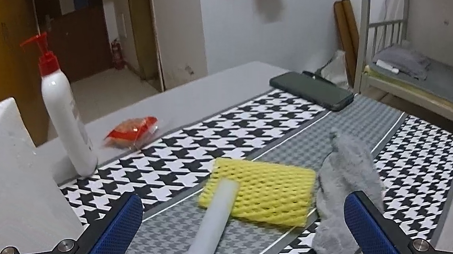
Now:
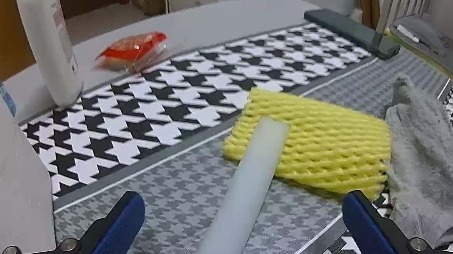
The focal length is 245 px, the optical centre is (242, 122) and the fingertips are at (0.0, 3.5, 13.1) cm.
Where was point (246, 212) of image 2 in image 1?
[210, 239]
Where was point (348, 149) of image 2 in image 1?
[279, 194]
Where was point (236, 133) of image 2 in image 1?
[206, 190]
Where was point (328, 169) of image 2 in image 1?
[266, 208]
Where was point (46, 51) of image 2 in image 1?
[69, 136]
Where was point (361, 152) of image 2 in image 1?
[287, 195]
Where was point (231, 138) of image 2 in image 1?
[203, 193]
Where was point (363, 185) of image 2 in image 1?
[291, 217]
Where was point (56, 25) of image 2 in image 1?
[75, 118]
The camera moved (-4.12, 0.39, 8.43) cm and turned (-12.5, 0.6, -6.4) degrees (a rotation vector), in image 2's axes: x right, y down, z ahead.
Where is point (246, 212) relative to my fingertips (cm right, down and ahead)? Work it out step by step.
Same point in image 1: (210, 239)
Lens distortion: too large to triangulate
Depth by eye ≈ 13.0 cm
Right of the camera ≈ 0.2 cm
Down from the camera ≈ 5.0 cm
From the fingertips = (right, down, depth) - fingertips = (0.2, 5.0, 13.0) - (0.0, 3.5, 13.1) = (0.2, 1.5, -0.1) cm
Between the fingers? maybe
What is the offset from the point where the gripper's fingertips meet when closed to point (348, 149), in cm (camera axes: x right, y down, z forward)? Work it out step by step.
Same point in image 1: (279, 194)
Lens distortion: too large to triangulate
Depth by eye ≈ 14.4 cm
Right of the camera ≈ 6.7 cm
Down from the camera ≈ 1.7 cm
From the fingertips = (right, down, depth) - fingertips = (6.7, 1.7, 14.4) - (0.0, 3.5, 13.1) = (6.7, -1.8, 1.3) cm
Between the fingers? no
